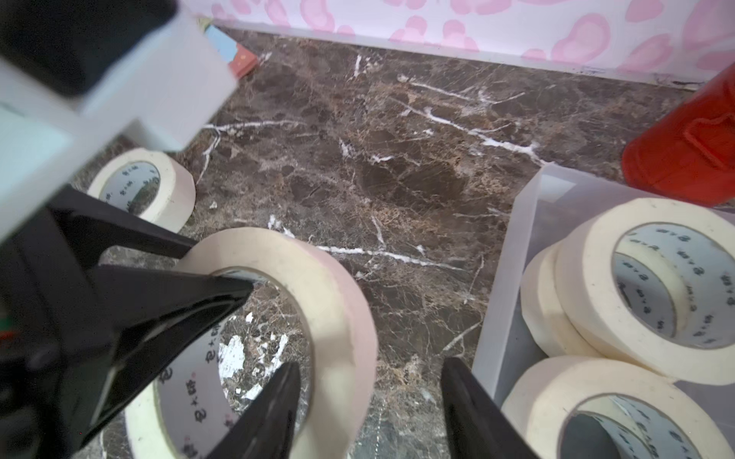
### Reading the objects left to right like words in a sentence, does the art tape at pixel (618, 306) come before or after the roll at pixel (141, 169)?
after

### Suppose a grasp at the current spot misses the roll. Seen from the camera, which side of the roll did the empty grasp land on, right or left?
right

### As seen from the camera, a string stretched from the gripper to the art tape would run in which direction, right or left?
right

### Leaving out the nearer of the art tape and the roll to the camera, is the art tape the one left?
no

